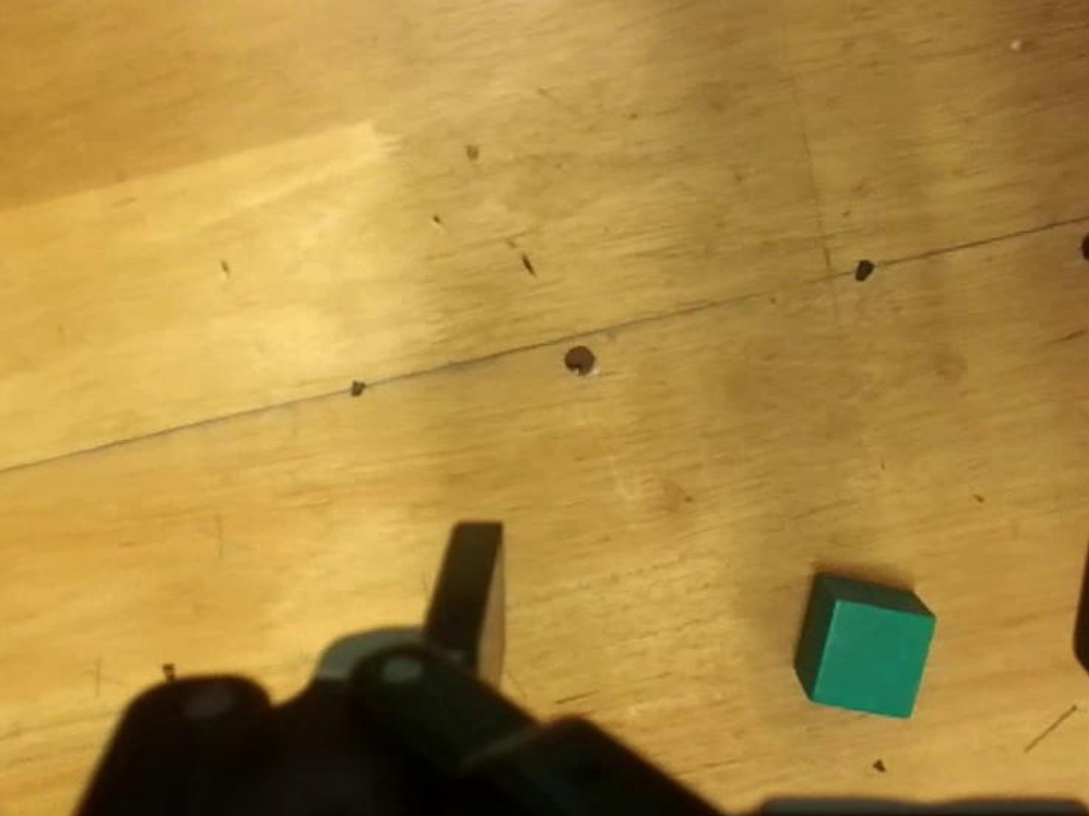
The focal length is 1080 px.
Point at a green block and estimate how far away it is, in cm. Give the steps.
Location: (868, 624)
Opposite edges: (802, 634), (926, 659)
Span in the image = √((926 - 802)² + (659 - 634)²) = 126 px
Actual span ≈ 3.7 cm
Distance from the camera = focal length · actual span / span in the image = 1080 · 3.7 / 126 = 31.7 cm
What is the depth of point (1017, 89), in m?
0.318
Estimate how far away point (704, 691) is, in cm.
35.5
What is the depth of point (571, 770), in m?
0.092
